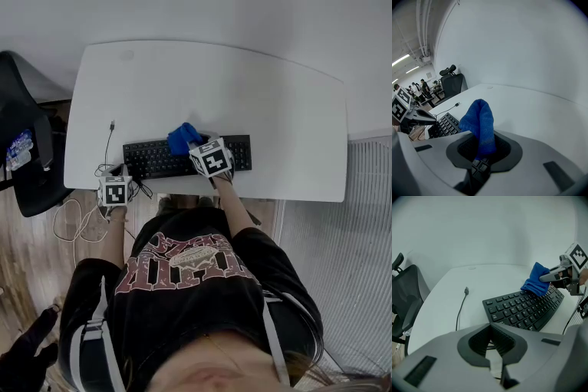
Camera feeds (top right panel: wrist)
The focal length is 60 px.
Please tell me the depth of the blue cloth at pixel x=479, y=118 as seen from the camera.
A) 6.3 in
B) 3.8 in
B
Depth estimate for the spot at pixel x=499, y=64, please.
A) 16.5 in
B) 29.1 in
A
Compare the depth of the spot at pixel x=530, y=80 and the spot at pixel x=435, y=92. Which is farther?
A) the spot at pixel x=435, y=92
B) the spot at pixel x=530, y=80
A
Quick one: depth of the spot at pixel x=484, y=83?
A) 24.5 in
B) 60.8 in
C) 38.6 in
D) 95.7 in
A
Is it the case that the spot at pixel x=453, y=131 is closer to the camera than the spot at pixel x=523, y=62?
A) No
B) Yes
B
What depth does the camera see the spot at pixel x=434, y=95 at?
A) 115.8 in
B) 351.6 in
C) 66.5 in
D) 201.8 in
A
